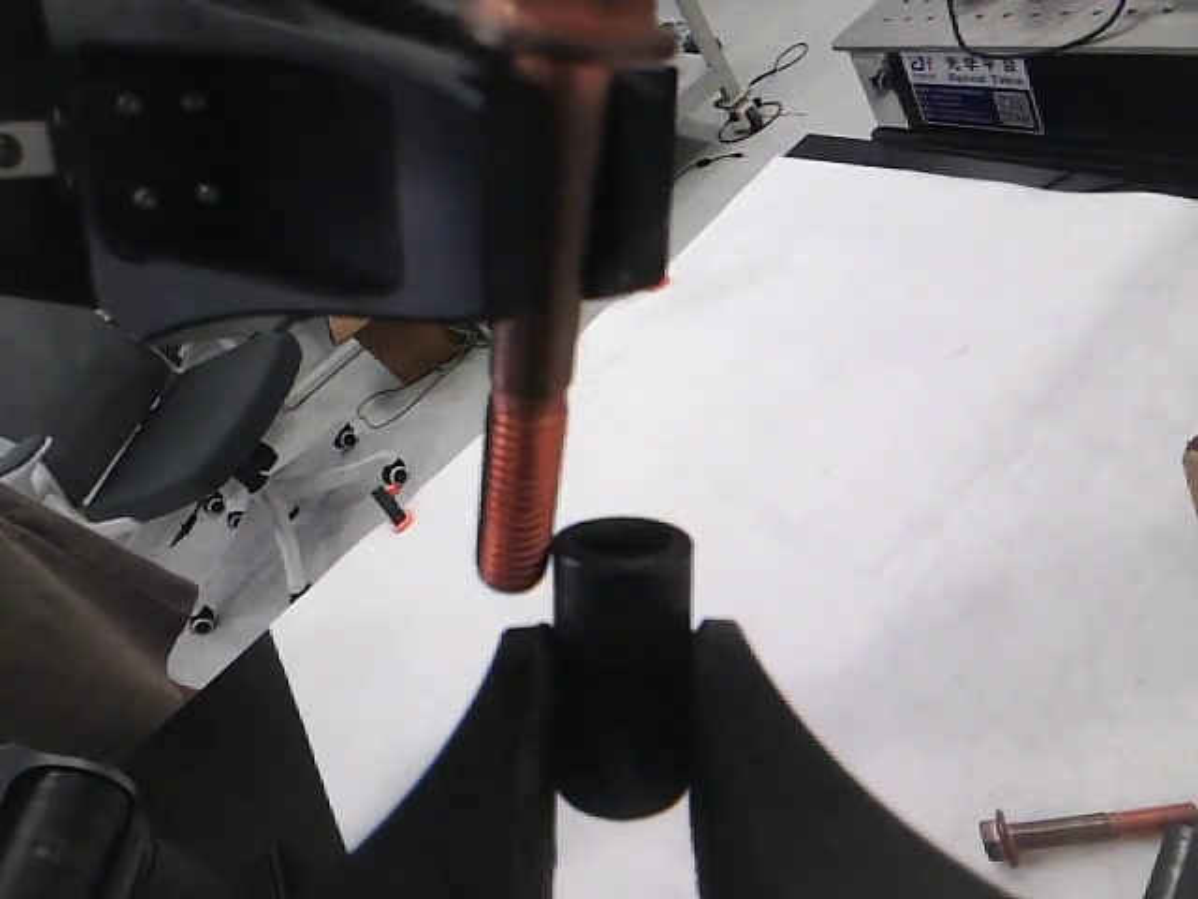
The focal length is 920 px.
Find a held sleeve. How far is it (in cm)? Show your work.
Pixel: (624, 560)
Edge pixels: (620, 819), (623, 517)
Apparent size = √((623 − 620)² + (819 − 517)²) = 302 px
Real size ≈ 3.5 cm
Distance = focal length × real size / apparent size = 920 × 3.5 / 302 = 10.7 cm
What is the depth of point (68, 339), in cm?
239.1
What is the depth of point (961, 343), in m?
0.553
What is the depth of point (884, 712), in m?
0.422
